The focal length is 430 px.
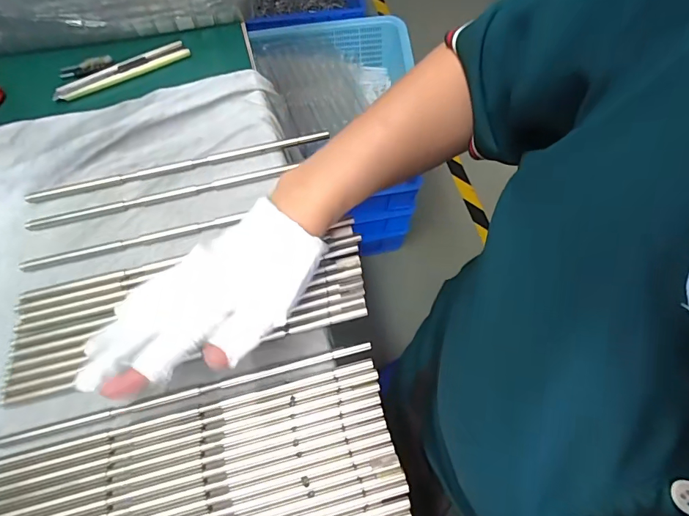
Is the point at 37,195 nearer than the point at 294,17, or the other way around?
the point at 37,195

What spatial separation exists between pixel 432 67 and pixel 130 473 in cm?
34.0

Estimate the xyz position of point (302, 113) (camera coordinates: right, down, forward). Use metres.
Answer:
(-0.071, -0.245, 0.734)

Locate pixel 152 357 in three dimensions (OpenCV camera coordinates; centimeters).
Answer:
(-11.0, 5.7, 24.9)

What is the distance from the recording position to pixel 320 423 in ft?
0.960

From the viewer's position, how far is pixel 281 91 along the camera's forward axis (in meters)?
0.766

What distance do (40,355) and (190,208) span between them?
15.0 cm

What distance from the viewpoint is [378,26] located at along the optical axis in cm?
81.1

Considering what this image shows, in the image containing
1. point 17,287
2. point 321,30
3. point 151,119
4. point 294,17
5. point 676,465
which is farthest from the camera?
point 294,17

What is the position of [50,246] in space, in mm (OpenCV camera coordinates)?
(-231, -9, 341)

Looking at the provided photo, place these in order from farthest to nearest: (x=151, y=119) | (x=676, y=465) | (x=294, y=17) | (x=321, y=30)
(x=294, y=17), (x=321, y=30), (x=151, y=119), (x=676, y=465)

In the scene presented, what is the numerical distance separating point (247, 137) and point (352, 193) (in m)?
0.142

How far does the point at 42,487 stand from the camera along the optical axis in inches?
10.85

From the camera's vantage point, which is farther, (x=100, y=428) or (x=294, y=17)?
(x=294, y=17)

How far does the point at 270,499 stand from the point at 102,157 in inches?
12.13

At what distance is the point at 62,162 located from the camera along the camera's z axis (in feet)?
1.202

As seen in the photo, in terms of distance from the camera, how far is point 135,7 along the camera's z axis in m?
0.407

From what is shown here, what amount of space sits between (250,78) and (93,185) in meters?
0.170

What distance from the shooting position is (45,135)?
37.0 centimetres

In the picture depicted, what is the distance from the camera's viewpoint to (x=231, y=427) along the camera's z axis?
292mm

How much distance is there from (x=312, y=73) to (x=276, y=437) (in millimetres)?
675

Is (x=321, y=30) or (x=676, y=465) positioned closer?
(x=676, y=465)

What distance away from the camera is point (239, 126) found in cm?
39.3
